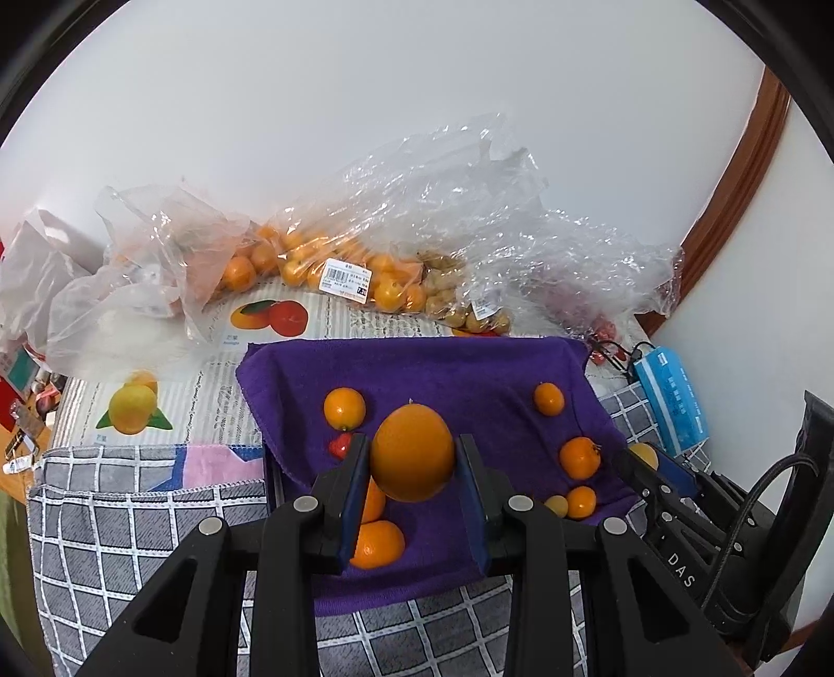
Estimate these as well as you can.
To crop this photo so the blue tissue pack is cut out but the small red fruit located at column 334, row 447 stays in, which side should be trimmed: right or left? Format: JSON
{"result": "right"}
Does moving the small red fruit located at column 334, row 447 a short way to the right in the image take it farther from the blue tissue pack? Format: JSON
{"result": "no"}
Subtracting the camera distance of the orange located at column 412, row 450 from that of the blue tissue pack, is the result positive or negative? Format: JSON
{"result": "positive"}
Suppose someone insists the orange located at column 412, row 450 is not closer to the camera than the blue tissue pack. Are they right or wrong? Format: JSON
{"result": "wrong"}
